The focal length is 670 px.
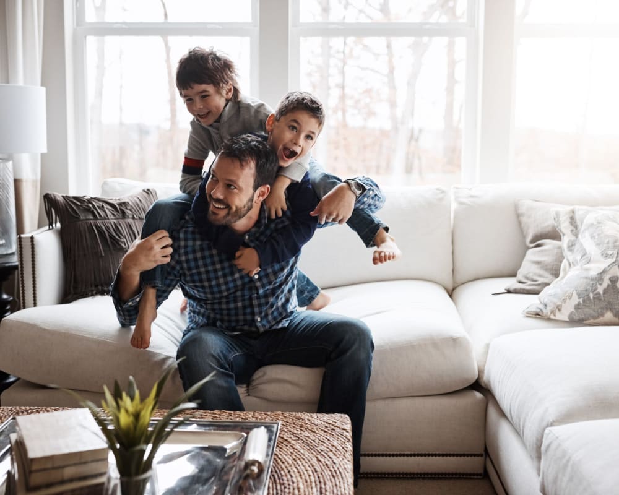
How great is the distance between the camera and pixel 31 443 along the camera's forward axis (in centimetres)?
111

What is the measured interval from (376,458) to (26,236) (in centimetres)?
138

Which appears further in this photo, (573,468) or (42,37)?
(42,37)

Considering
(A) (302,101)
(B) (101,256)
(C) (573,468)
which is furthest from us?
(B) (101,256)

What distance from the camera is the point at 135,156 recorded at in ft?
11.5

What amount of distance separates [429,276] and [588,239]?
0.71m

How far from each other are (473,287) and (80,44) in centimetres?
230

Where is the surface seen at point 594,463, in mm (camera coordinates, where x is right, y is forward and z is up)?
(524, 1234, -398)

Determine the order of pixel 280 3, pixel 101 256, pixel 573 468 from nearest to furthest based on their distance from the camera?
pixel 573 468 < pixel 101 256 < pixel 280 3

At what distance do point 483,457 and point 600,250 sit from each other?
774mm

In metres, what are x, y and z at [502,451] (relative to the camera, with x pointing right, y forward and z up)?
(0.53, 1.83, -0.56)

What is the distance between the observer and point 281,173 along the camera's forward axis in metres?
1.92

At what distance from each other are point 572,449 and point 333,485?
480mm

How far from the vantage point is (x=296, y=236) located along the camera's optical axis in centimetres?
198

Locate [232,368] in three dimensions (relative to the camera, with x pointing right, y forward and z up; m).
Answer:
(-0.22, 1.93, -0.35)

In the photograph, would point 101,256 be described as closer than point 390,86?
Yes

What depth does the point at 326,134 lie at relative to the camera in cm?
343

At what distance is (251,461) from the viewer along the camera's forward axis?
49.5 inches

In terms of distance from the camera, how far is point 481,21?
3.28 m

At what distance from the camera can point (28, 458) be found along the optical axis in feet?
3.54

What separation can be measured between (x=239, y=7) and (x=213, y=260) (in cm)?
190

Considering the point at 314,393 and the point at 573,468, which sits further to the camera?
the point at 314,393

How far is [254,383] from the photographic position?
1987mm
